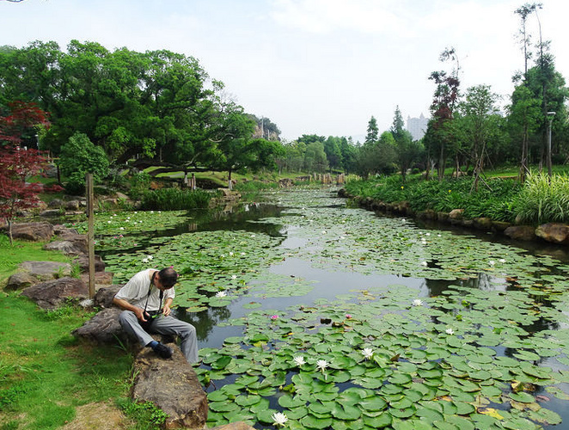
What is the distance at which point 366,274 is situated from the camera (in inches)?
261

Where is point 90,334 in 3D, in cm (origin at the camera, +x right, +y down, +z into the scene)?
(-180, 112, 358)

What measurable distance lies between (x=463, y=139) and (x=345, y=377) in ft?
49.5

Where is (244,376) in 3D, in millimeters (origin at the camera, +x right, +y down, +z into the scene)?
(-349, 1423, 3330)

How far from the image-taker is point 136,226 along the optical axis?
1280 centimetres

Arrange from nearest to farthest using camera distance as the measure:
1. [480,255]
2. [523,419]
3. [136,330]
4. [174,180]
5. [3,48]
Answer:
[523,419], [136,330], [480,255], [174,180], [3,48]

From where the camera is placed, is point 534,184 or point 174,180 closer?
point 534,184

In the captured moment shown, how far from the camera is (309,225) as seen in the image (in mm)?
13224

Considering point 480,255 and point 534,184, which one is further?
point 534,184

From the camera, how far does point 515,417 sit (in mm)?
2609

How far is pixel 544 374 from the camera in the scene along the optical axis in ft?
10.5

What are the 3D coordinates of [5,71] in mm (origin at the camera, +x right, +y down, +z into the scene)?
(-15340, -7895, 21322)

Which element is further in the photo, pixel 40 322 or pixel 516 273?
pixel 516 273

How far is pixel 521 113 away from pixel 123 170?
2297cm

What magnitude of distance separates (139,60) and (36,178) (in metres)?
10.1

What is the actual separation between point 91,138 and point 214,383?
23346 millimetres

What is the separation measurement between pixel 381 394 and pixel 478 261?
17.4ft

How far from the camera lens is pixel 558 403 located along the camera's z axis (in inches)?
113

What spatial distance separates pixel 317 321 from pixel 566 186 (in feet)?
28.2

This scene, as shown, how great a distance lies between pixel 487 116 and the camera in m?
14.4

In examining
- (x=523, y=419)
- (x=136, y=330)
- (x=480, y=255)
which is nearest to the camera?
(x=523, y=419)

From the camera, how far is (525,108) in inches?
576

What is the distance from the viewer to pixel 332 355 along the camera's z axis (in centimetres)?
360
